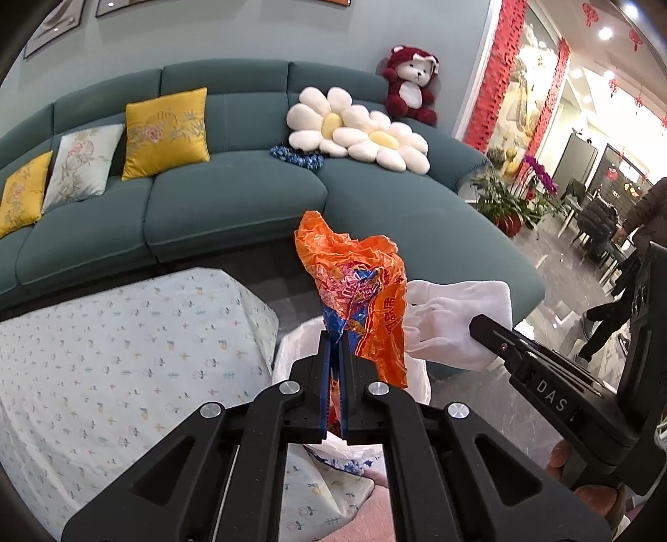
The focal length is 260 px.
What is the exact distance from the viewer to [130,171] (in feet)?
2.642

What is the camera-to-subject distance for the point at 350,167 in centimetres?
110.5

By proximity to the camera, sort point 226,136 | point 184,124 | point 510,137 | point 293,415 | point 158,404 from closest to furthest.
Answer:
point 293,415
point 158,404
point 184,124
point 226,136
point 510,137

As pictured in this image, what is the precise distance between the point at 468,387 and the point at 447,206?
773 millimetres

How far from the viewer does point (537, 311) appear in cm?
136.2

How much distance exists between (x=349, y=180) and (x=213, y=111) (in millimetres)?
790

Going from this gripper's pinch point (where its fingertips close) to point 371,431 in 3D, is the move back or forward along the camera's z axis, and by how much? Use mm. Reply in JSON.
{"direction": "back", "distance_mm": 68}

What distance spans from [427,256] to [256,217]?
0.589 metres

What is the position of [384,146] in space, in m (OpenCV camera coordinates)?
(0.260, -0.644, 1.210)

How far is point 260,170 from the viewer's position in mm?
954

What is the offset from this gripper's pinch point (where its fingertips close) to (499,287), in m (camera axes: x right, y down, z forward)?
(0.130, -0.022, 0.041)

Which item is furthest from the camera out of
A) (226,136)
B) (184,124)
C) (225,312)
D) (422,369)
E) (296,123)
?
(296,123)

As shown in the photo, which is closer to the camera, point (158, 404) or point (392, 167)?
point (158, 404)

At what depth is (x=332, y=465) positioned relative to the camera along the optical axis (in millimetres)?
377

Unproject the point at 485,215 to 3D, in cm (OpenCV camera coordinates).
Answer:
(104.1, -38.2, 152.4)

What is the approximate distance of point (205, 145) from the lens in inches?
37.54

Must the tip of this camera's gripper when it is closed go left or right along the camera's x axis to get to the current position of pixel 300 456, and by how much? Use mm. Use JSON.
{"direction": "left", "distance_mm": 48}

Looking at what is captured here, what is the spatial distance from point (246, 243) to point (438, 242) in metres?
0.694

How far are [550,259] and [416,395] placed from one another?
2.696 meters

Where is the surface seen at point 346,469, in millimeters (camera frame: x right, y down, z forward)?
(28, 454, 456)

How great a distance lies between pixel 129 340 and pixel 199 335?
150 millimetres

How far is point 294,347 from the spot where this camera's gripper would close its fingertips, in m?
0.291

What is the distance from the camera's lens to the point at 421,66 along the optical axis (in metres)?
1.260

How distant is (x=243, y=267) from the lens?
1.128 metres

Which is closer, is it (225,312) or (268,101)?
(225,312)

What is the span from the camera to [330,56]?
3.977 ft
